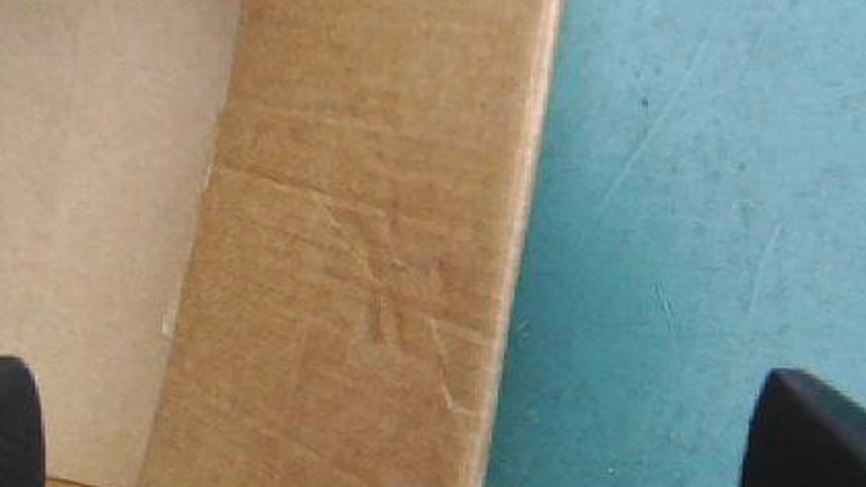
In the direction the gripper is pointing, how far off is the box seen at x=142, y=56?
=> ~0.19 m
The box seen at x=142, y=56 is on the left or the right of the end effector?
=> left
